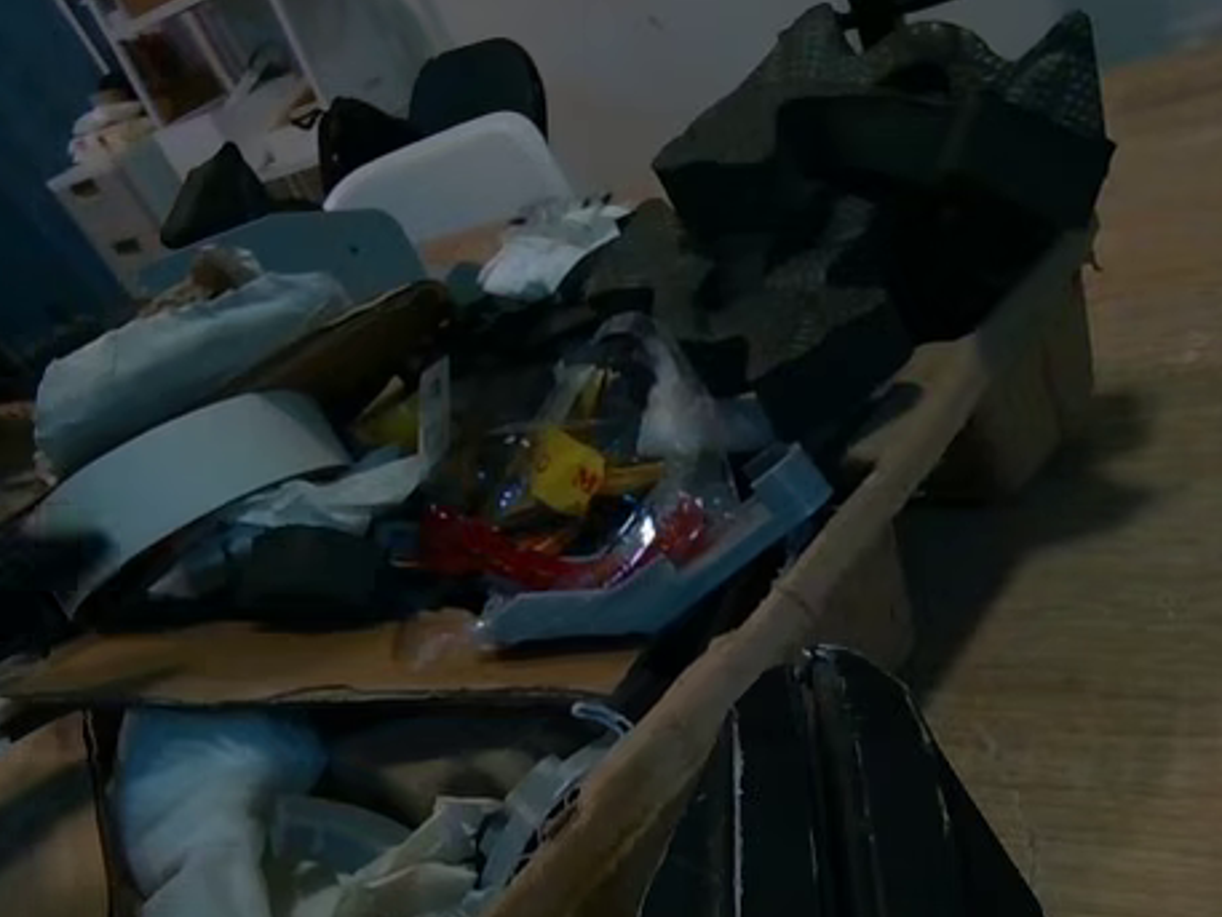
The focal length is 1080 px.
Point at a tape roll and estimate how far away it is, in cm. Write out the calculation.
Pixel: (233, 447)
Opposite edges: (89, 530), (318, 409)
Apparent size = sqrt((318 - 89)^2 + (530 - 409)^2) = 259 px
Actual size ≈ 5.9 cm
Distance = focal length * actual size / apparent size = 1080 * 5.9 / 259 = 24.6 cm
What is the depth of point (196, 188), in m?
0.33
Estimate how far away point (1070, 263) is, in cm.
26.3
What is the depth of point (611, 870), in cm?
17.2
